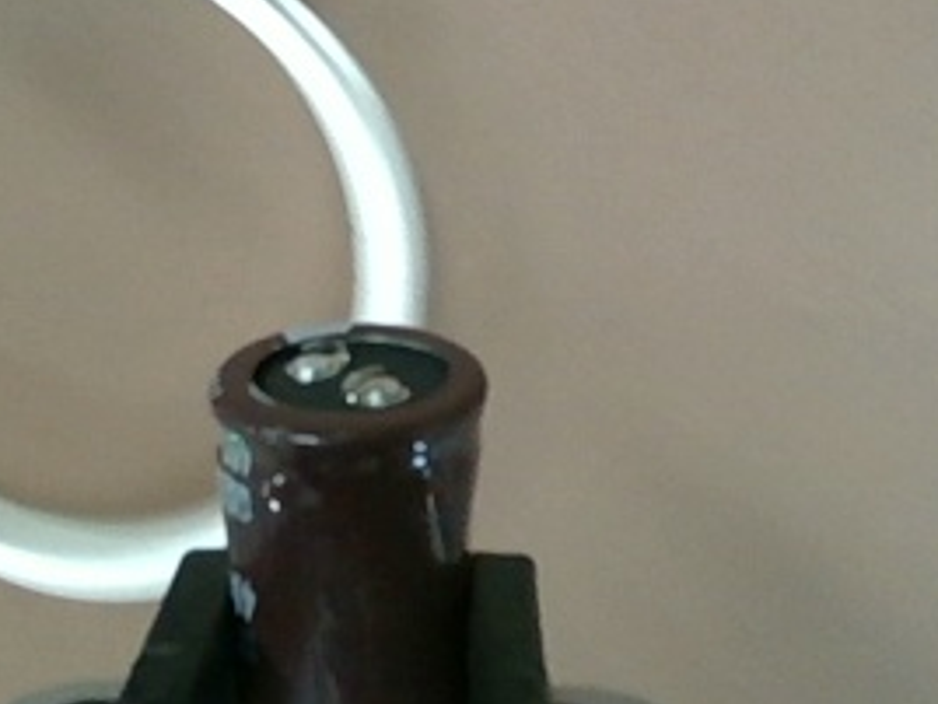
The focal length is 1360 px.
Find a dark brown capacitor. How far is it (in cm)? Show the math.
Pixel: (351, 429)
Opposite edges: (246, 628), (463, 628)
Size in pixels = 463 - 246 = 217 px
Actual size: about 2.4 cm
Distance = focal length * actual size / size in pixels = 1360 * 2.4 / 217 = 15.0 cm
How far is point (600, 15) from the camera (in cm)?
31.8
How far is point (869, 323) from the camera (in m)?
0.319
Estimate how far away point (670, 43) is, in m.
0.317
